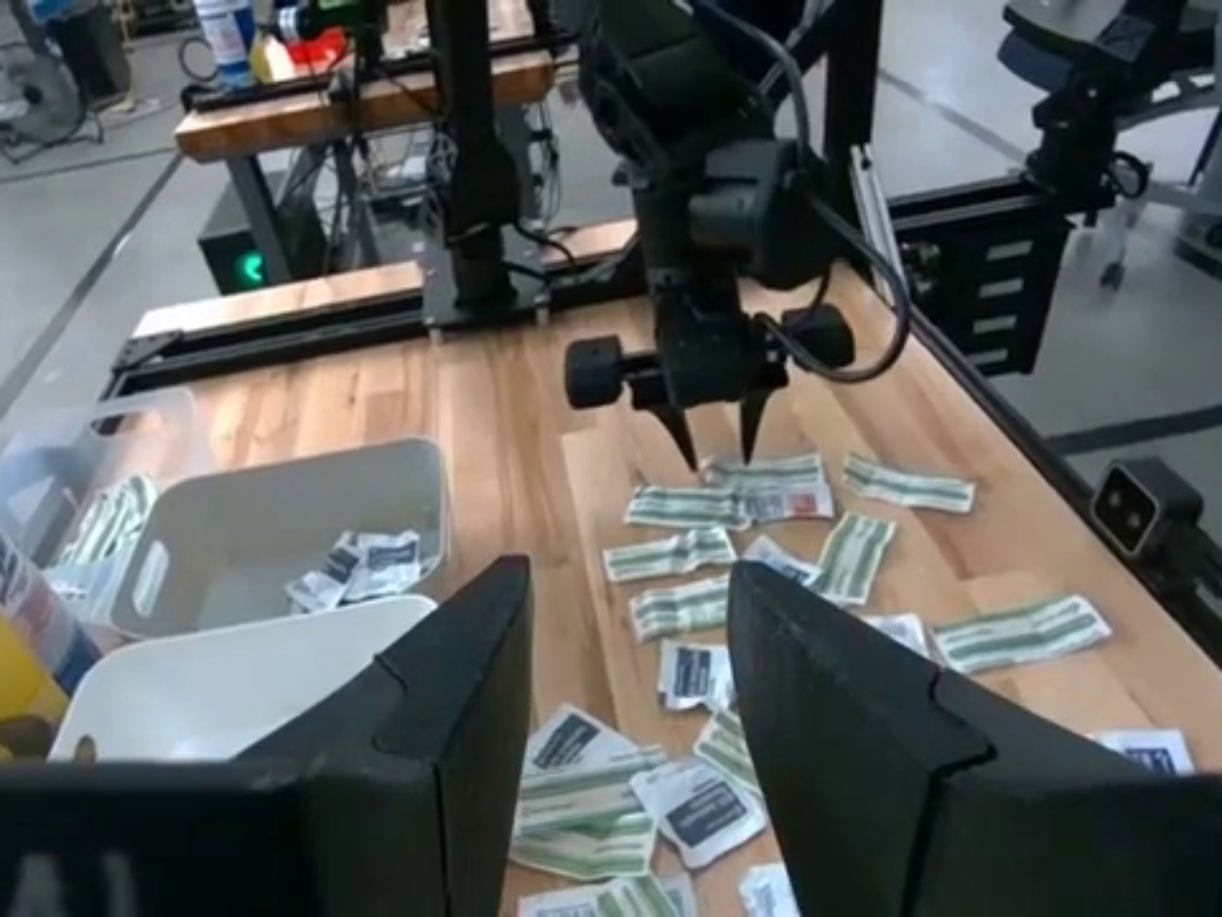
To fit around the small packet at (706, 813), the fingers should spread 4.4 cm.
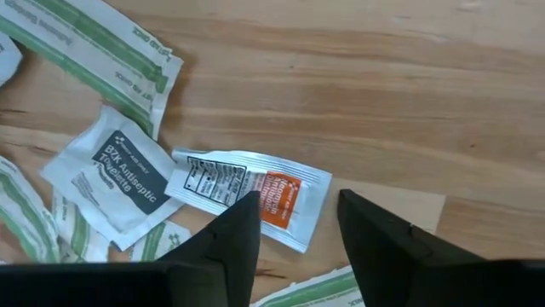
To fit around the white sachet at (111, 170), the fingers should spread 4.2 cm.
